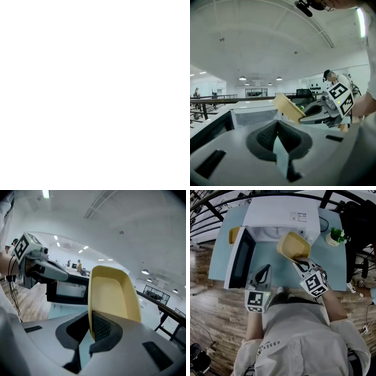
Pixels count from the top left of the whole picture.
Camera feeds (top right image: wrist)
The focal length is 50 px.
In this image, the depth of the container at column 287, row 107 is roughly 0.18 m.
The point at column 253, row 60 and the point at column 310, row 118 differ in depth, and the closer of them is the point at column 310, row 118.
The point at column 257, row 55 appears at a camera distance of 2.81 m.
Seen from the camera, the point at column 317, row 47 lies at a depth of 2.38 m.
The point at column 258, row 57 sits 2.98 m from the camera.
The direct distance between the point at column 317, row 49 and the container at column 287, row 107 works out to 4.11 m.
